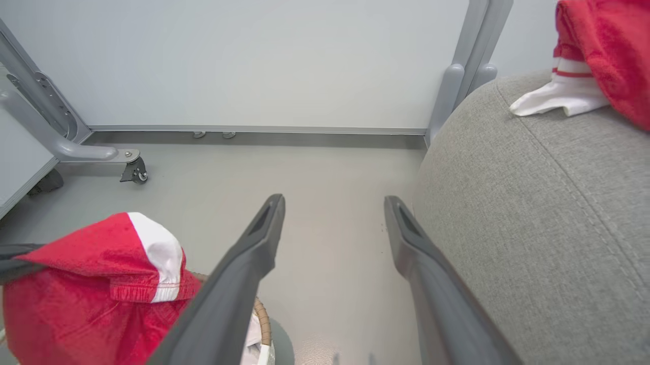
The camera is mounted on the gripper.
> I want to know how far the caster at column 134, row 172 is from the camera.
0.593 metres
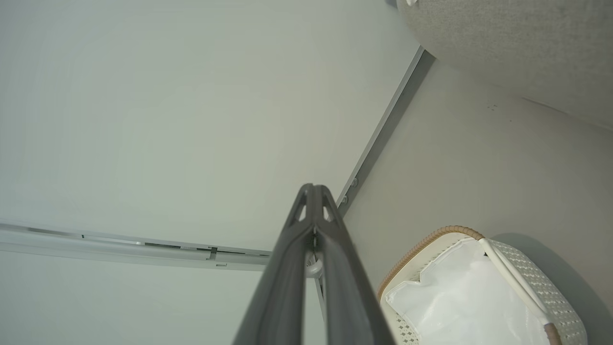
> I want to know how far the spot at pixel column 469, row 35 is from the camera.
0.245 metres
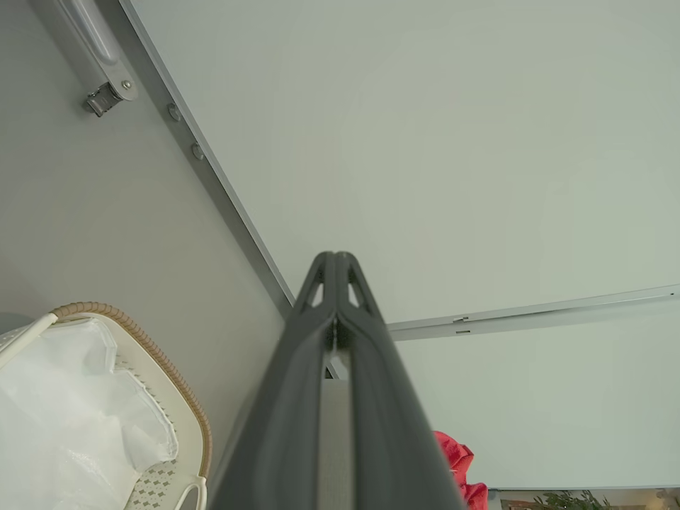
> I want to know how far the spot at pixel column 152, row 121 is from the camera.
0.665 metres
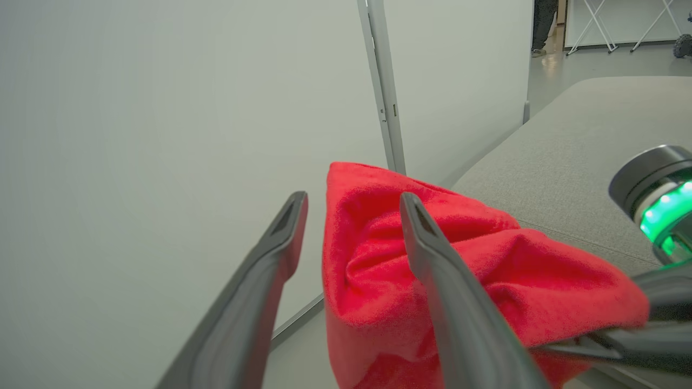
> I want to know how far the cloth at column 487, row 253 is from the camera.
0.104 metres
